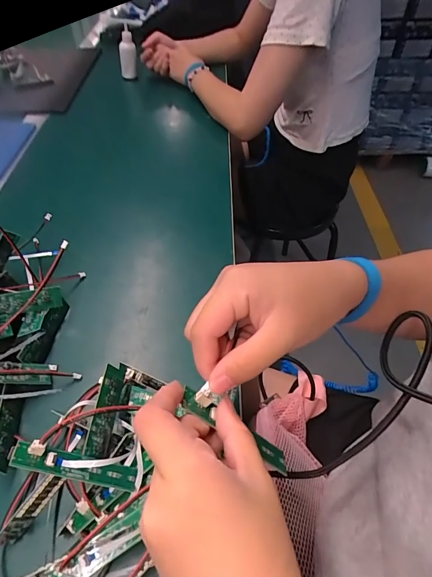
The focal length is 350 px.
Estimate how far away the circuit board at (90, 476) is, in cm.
23.6
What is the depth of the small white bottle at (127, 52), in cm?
79.8
